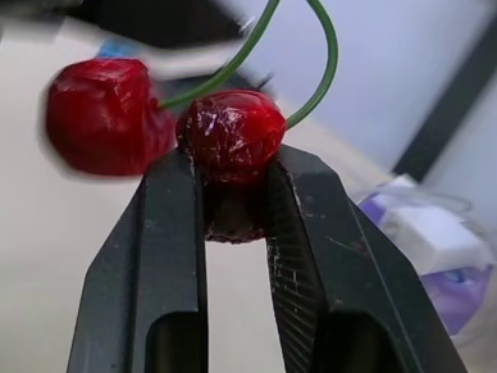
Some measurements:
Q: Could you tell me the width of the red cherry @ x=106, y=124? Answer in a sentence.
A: That'd be about 2.6 cm.
